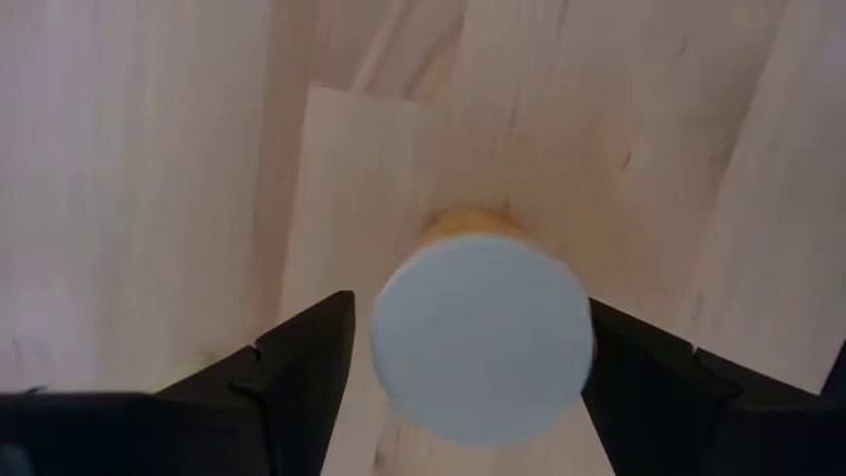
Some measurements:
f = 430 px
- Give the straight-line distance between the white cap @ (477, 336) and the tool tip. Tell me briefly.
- The white cap @ (477, 336) sits 0.025 metres from the gripper's fingertips.
